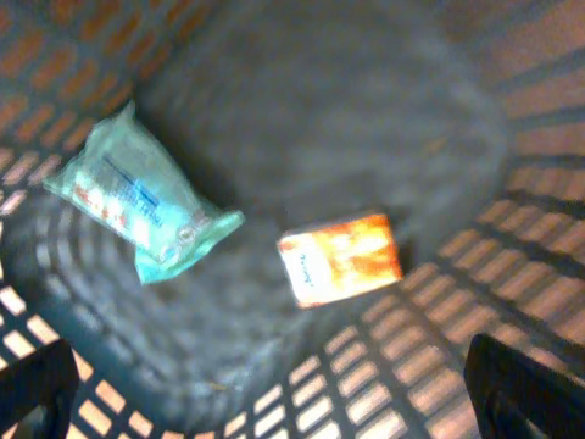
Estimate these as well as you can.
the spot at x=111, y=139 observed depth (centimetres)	25.9
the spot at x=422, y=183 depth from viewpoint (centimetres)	29.7
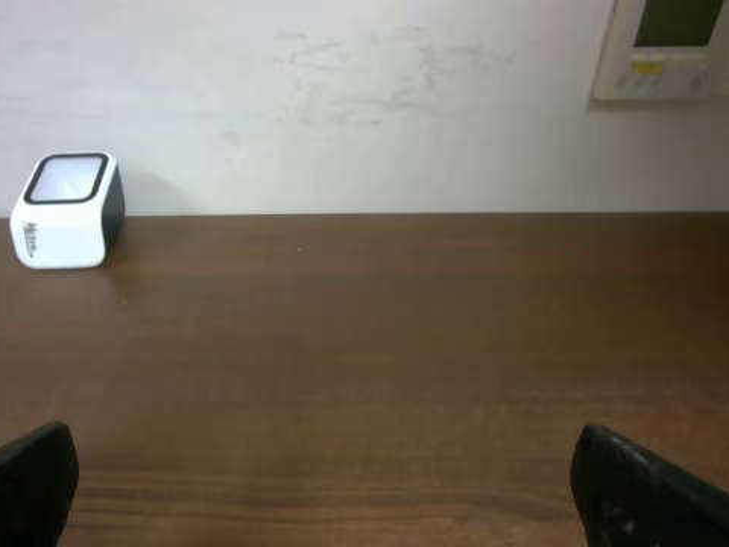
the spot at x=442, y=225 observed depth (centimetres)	62.0
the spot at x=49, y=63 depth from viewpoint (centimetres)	51.2
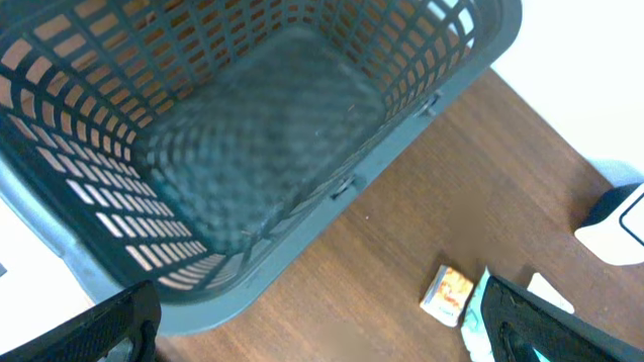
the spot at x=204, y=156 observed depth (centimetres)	48.1
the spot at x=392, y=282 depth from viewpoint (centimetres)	51.0
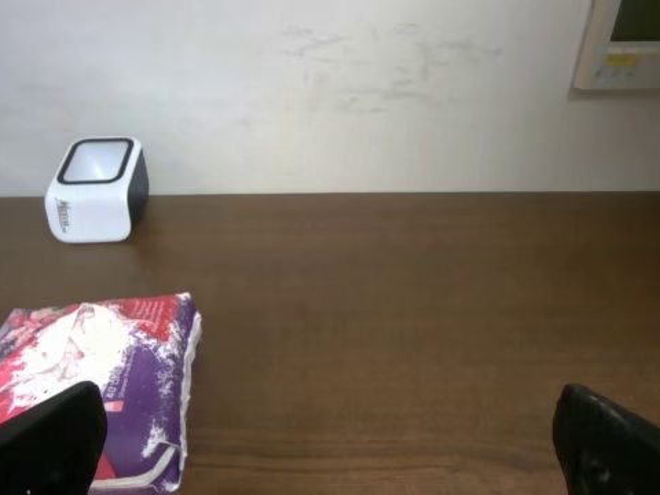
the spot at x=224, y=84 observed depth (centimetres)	55.9
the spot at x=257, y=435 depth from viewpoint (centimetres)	28.7
